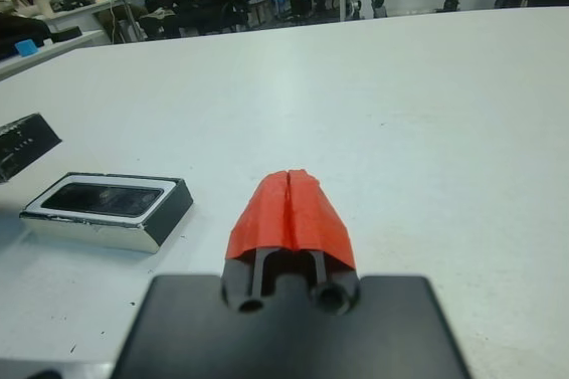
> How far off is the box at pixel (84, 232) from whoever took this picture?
Roughly 18.7 centimeters.
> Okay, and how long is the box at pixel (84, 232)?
11.1 centimeters end to end.
